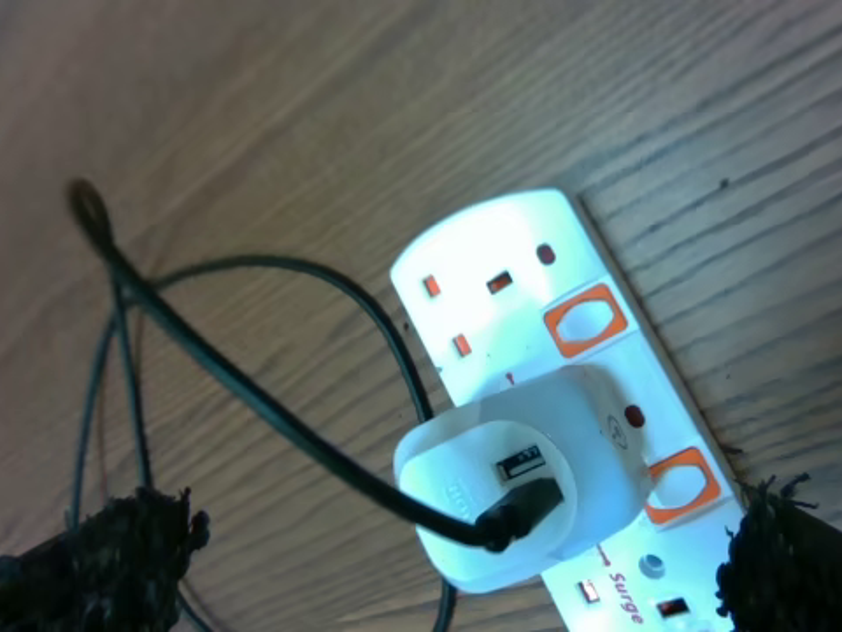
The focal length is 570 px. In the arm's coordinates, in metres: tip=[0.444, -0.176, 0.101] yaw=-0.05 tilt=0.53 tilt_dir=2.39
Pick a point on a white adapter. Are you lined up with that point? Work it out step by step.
White adapter: at (539, 430)
Going straight down, the gripper lands at: (552, 437)
Gap right in the image ≈ -0.003 m
Gap up in the image ≈ 0.001 m
Image right, in the arm's axes = (cos(yaw), sin(yaw)) = (cos(-0.05), sin(-0.05)) = (0.999, -0.050)
Image up, in the arm's axes = (-sin(yaw), cos(yaw)) = (0.050, 0.999)
Move = gap right × image right + gap up × image up = -0.003 × (0.999, -0.050) + 0.001 × (0.050, 0.999) = (-0.003, 0.001) m
New position = tip + move = (0.444, -0.176) + (-0.003, 0.001) = (0.441, -0.175) m
Length of the move = √((-0.003)² + 0.001²) = 0.003 m
Lined up (within 0.02 m)? 0.003 < 0.02, so yes
